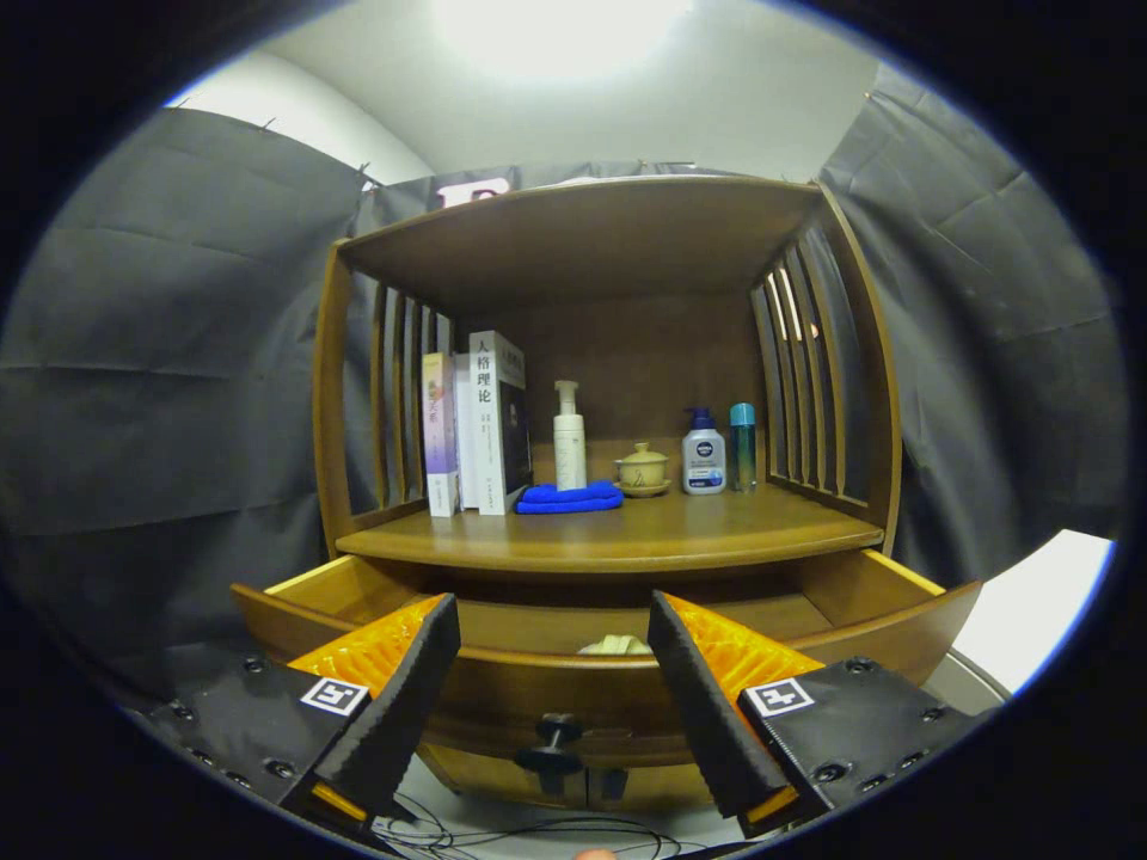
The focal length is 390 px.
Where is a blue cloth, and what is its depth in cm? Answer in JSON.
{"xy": [599, 497], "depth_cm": 49.0}
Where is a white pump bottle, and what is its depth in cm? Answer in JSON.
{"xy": [568, 422], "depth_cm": 55.2}
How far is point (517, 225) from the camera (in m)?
0.362
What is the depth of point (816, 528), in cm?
29.8
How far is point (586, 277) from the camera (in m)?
0.529
